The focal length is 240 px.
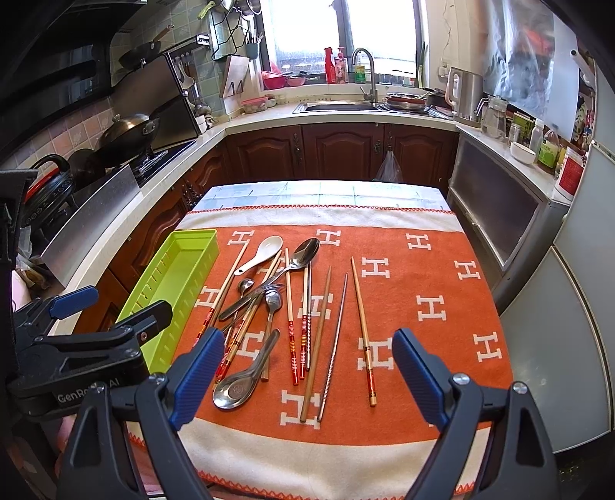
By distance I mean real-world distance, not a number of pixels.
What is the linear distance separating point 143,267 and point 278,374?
0.470 meters

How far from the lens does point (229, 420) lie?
22.6 centimetres

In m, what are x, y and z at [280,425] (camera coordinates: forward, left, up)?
(0.222, 0.032, -0.182)

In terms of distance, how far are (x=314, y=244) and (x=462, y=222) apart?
0.859 meters

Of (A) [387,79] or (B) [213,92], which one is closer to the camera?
(B) [213,92]

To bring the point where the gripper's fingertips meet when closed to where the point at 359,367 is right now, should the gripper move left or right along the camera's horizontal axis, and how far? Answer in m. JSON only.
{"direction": "right", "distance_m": 0.062}

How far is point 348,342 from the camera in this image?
0.952ft

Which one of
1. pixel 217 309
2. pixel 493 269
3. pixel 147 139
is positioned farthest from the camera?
pixel 493 269

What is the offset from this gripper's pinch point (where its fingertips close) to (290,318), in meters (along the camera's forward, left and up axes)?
(0.189, 0.026, -0.036)

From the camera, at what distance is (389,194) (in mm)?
532

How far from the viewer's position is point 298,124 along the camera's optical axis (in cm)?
87.3

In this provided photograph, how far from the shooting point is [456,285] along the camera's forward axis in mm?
330

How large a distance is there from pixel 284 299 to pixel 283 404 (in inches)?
6.14

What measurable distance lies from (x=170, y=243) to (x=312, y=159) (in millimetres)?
779

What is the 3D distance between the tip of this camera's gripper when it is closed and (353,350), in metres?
0.178

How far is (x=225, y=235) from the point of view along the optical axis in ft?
1.530

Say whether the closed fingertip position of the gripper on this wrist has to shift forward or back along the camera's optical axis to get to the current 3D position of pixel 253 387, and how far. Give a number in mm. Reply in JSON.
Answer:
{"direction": "forward", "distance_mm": 123}

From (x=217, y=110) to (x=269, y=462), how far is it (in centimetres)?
134.0

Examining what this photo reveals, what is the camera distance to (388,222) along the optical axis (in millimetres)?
452

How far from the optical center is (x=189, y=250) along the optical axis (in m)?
0.444

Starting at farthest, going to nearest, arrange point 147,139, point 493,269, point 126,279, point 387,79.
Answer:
point 387,79 > point 493,269 > point 147,139 > point 126,279

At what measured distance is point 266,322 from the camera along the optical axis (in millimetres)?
319

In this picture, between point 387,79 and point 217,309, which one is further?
point 387,79

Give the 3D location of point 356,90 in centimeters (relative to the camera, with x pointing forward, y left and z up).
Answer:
(112.3, -29.1, 106.7)

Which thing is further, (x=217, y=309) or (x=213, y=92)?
(x=213, y=92)

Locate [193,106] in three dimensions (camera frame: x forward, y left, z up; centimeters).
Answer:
(89.4, 58.3, 80.9)

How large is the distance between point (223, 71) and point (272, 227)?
982mm
